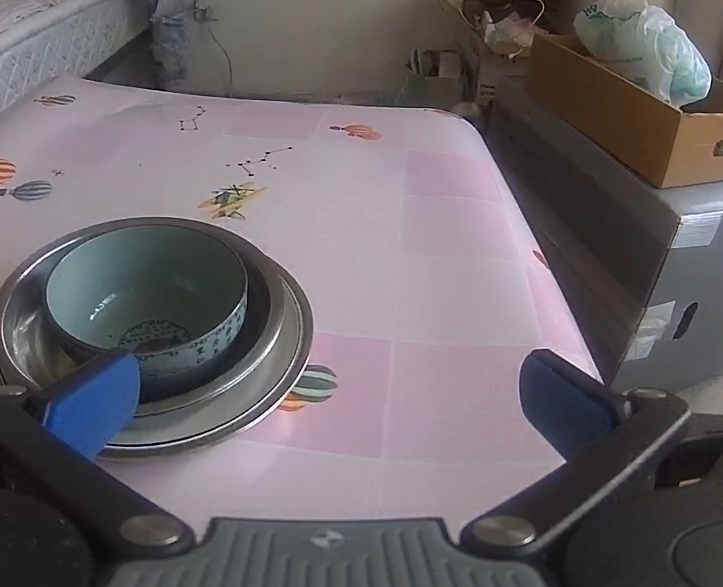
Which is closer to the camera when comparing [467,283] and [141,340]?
[141,340]

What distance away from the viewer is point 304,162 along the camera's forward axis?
59.8cm

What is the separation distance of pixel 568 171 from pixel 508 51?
0.671 metres

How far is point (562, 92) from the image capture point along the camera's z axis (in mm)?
938

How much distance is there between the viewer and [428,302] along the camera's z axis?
0.434 meters

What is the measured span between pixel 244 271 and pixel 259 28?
1.802m

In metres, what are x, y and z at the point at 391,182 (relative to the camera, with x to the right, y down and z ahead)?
(0.030, -0.107, 0.575)

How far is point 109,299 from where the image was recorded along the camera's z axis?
0.346 meters

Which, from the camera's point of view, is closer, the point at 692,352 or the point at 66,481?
the point at 66,481

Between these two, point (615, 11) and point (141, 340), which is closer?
point (141, 340)

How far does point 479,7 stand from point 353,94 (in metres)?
0.530

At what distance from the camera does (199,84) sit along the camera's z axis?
6.476 ft

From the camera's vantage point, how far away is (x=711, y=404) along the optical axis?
100.0cm

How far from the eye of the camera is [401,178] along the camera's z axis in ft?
1.920

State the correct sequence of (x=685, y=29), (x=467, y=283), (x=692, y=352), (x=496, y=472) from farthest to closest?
(x=685, y=29) → (x=692, y=352) → (x=467, y=283) → (x=496, y=472)

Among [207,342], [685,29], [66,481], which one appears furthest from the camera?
[685,29]

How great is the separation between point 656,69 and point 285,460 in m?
0.889

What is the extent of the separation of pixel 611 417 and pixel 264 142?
0.586m

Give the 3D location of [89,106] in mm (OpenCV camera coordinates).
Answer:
(-346, -232, 680)

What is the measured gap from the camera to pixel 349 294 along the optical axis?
0.435 metres

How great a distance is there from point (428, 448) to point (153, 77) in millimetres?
1919

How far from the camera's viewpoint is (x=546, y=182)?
1.028m

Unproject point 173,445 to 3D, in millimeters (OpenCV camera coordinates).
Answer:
(-89, 76, 275)
